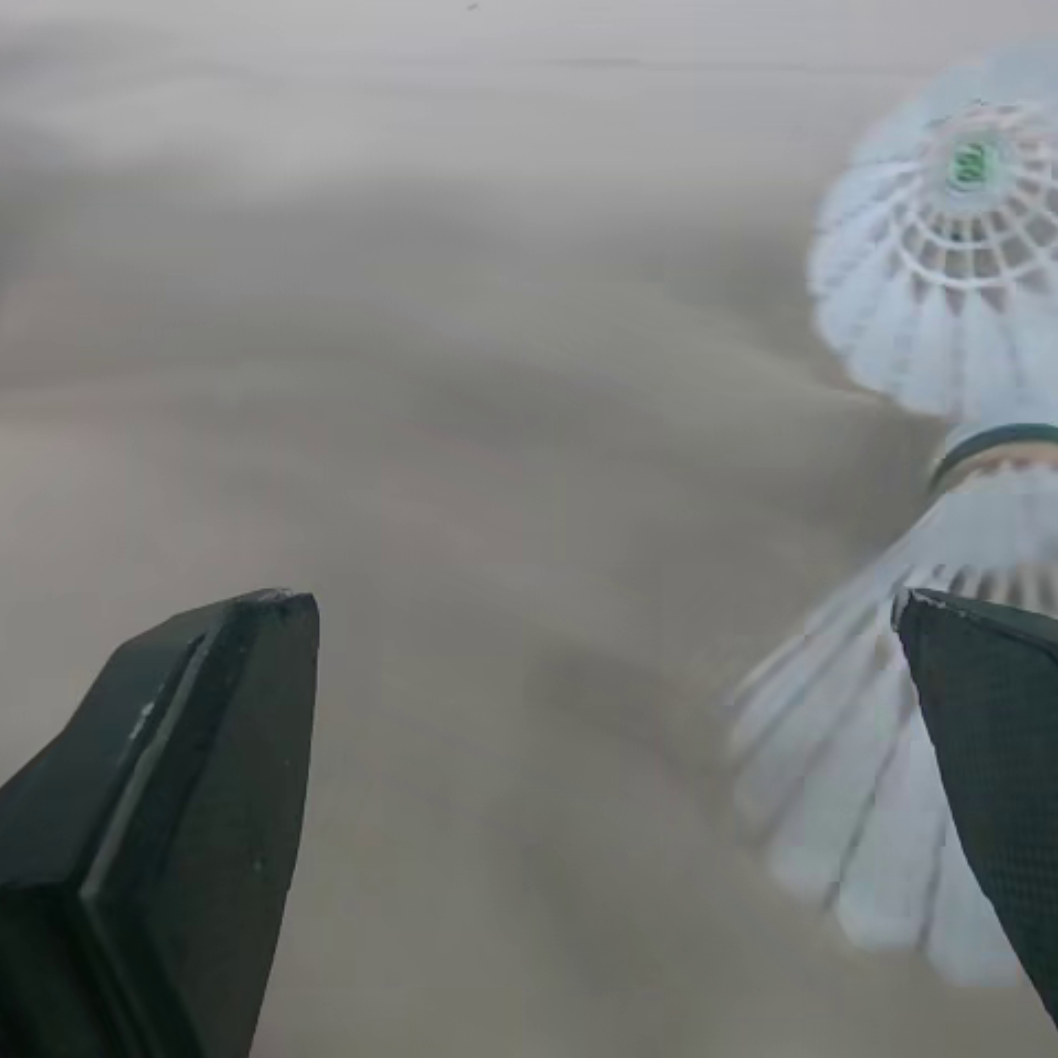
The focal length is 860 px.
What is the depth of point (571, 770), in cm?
12.2
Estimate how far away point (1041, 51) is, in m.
0.15
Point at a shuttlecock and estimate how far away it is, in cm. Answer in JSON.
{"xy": [1023, 232], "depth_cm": 14.9}
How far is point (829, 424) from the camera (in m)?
0.16
